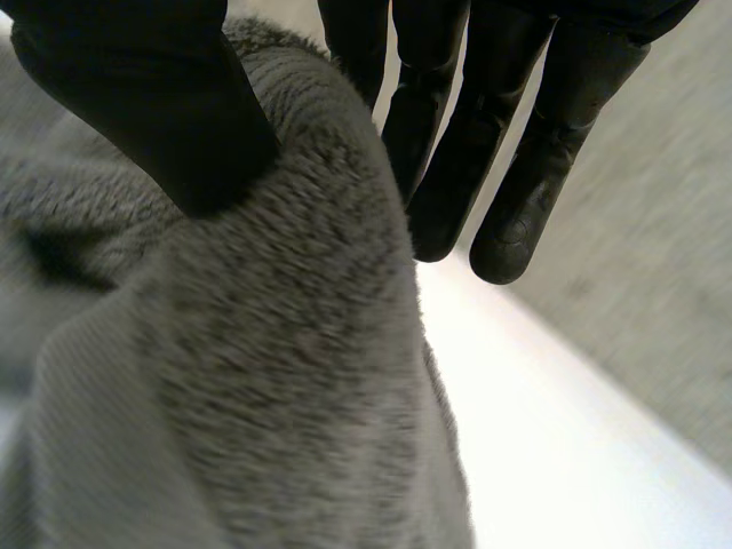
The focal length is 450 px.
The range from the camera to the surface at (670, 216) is 22 in.
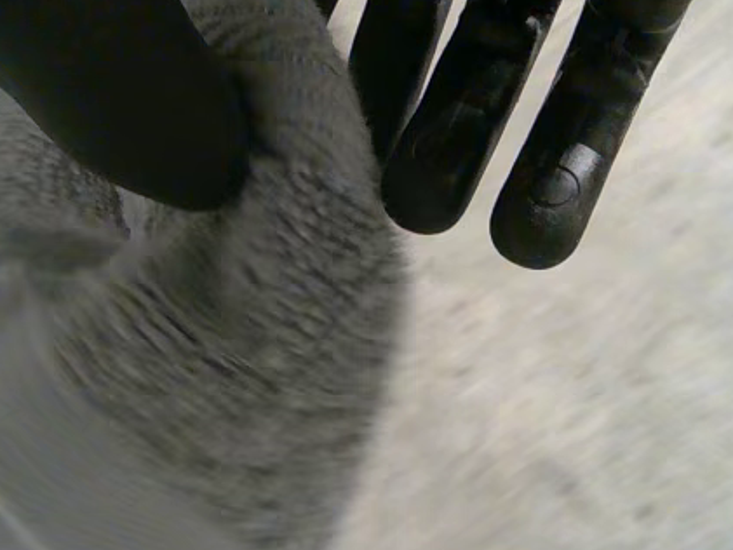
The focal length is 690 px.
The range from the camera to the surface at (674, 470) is 23 in.
